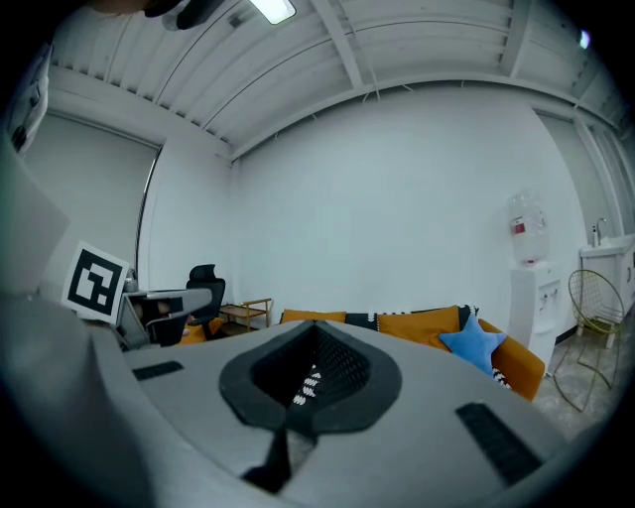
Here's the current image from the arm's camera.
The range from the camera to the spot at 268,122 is 153 centimeters.
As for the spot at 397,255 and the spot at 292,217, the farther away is the spot at 292,217.
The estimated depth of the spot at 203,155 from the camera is 151 centimeters.
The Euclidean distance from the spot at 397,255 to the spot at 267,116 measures 214 centimeters.
